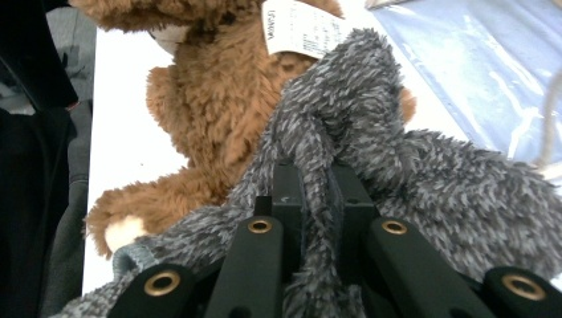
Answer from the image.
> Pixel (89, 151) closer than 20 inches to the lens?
yes
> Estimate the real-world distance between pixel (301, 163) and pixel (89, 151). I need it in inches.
13 inches
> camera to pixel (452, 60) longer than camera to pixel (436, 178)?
yes
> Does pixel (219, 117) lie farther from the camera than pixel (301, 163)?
yes
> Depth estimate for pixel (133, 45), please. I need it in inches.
12 inches
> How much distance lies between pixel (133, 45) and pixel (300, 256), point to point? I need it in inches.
12 inches
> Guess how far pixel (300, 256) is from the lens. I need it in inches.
3 inches
